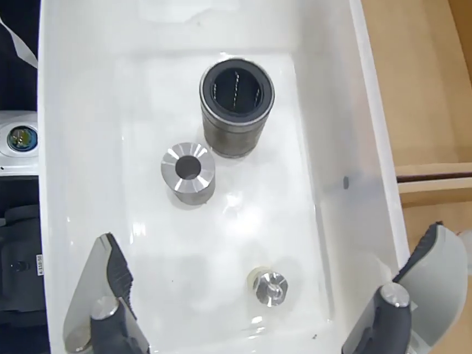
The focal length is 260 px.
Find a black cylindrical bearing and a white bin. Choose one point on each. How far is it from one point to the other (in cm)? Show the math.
Black cylindrical bearing: pixel (237, 93), depth ≈ 20.2 cm
White bin: pixel (310, 206), depth ≈ 24.9 cm
Offset across the image ≈ 10.7 cm
Depth offset = 24.9 − 20.2 = 4.7 cm
Total distance = √(offset across the image² + depth offset²) = √(10.7² + 4.7²) = 11.7 cm
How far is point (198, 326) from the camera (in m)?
0.223
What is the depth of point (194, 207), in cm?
23.3
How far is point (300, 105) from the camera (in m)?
0.258
